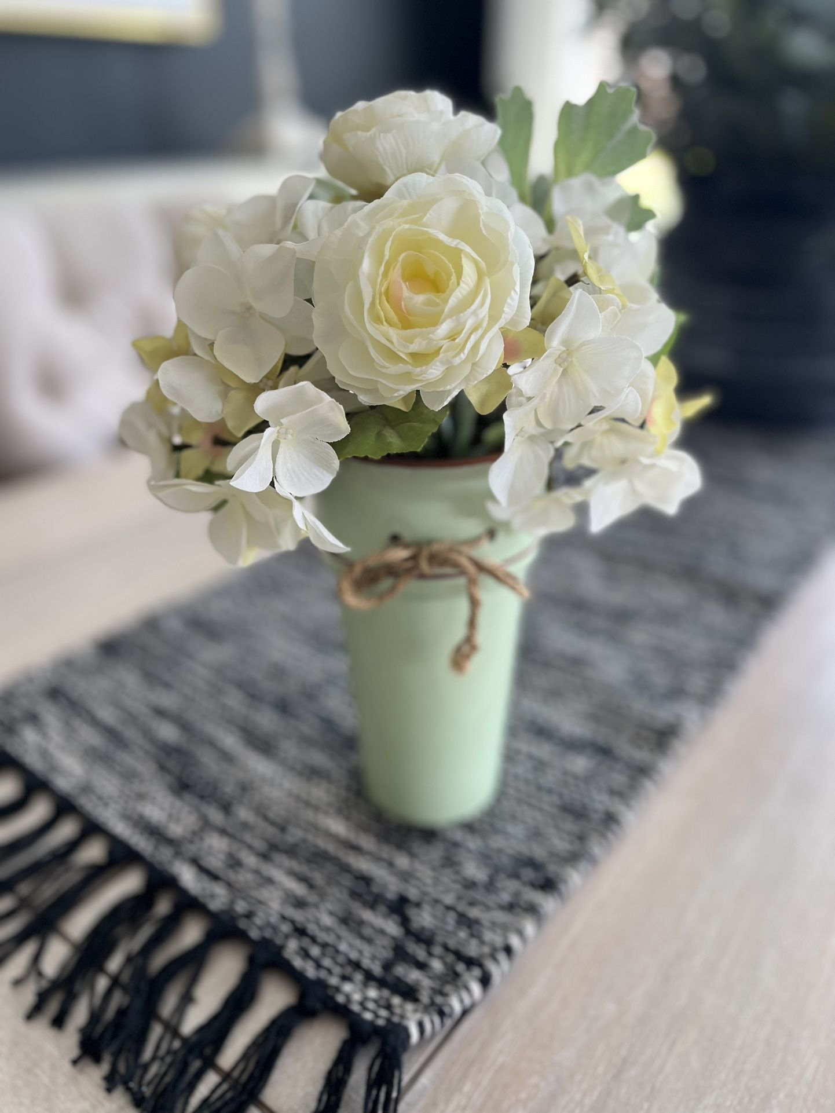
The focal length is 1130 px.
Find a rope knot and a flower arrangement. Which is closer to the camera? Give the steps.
Rope knot: at (427, 568), depth ~ 48.5 cm
Flower arrangement: at (424, 325), depth ~ 39.9 cm
Depths: 39.9 < 48.5
Closer to the camera: flower arrangement
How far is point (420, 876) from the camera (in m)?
0.535
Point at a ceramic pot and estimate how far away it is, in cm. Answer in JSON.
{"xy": [423, 636], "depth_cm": 52.1}
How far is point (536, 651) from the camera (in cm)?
72.3
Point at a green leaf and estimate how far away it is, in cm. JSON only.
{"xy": [516, 136], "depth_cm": 46.3}
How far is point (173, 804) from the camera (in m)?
0.581
